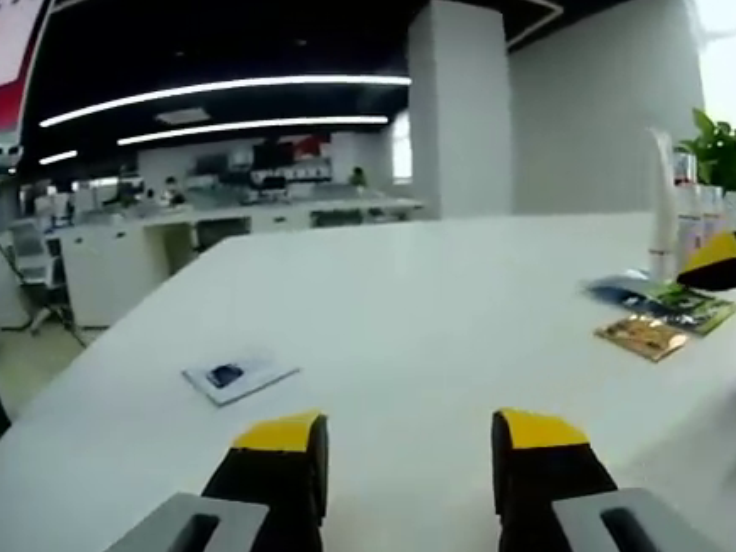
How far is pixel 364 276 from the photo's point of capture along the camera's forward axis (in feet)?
1.535

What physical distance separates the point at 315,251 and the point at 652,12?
3119 millimetres

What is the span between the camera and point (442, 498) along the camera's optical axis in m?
0.118

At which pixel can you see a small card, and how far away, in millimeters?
(237, 378), 216 millimeters

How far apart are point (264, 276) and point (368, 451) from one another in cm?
38.0

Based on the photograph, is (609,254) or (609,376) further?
(609,254)

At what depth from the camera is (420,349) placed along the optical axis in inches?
9.92

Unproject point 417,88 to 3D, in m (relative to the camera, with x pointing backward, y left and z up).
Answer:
(-2.948, -0.421, 1.705)

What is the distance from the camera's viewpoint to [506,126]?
2.718 meters

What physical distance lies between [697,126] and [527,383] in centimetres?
115.2

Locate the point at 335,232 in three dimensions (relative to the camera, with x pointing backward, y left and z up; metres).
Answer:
(-0.961, 0.087, 0.115)

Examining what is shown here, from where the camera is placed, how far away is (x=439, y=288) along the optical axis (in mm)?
395

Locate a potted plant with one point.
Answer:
(731, 154)

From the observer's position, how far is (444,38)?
247.1 centimetres

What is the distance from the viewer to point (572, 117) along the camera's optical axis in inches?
108.92

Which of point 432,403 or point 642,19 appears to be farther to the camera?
point 642,19

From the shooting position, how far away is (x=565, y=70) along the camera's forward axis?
2.683 metres

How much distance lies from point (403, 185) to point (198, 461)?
16.263 feet

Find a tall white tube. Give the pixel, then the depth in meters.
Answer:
(665, 207), 0.315 meters

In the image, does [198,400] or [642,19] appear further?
[642,19]

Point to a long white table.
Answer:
[405,332]
